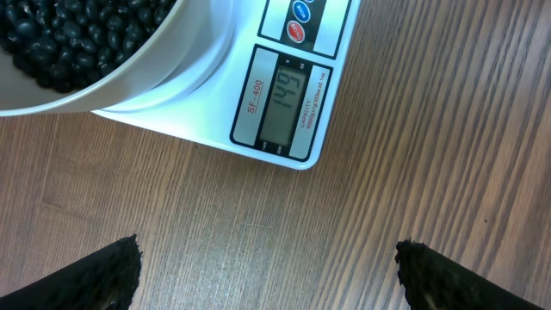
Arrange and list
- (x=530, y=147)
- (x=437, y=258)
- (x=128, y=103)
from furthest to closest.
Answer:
(x=530, y=147) → (x=128, y=103) → (x=437, y=258)

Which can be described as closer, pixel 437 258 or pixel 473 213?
pixel 437 258

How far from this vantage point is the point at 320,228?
0.206 meters

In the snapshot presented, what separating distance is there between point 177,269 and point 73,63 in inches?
5.99

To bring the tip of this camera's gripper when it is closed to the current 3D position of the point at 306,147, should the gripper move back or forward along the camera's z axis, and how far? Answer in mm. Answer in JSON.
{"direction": "forward", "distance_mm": 95}

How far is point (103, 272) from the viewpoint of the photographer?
0.076 meters

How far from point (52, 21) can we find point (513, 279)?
345 millimetres

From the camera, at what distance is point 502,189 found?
0.667 feet

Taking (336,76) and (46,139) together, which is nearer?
(336,76)

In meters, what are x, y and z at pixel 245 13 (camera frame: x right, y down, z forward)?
(-0.020, -0.094, 0.184)

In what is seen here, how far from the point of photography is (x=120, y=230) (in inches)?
8.22

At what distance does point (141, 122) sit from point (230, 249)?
109mm

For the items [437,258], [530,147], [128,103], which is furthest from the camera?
[530,147]

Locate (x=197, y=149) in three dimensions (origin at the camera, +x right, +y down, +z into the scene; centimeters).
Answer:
(-5.8, -0.5, 20.7)

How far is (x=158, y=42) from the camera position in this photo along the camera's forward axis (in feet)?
0.353

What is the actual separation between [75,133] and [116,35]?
98 mm

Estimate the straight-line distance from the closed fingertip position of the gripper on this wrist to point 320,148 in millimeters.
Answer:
108

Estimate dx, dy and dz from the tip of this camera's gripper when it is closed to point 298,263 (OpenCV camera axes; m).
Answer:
(0.017, 0.046, 0.111)

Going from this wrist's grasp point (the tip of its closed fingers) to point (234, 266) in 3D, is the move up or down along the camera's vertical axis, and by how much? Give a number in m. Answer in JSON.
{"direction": "down", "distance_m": 0.048}

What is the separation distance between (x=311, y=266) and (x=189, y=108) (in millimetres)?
142

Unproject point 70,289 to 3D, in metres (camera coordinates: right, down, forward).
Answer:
(-0.048, 0.031, 0.065)

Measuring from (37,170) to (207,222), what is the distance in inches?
5.37

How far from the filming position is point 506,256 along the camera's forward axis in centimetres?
20.4

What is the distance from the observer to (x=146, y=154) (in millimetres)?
208

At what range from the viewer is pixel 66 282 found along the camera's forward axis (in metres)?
0.064

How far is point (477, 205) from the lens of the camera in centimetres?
20.4

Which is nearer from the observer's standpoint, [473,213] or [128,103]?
[128,103]
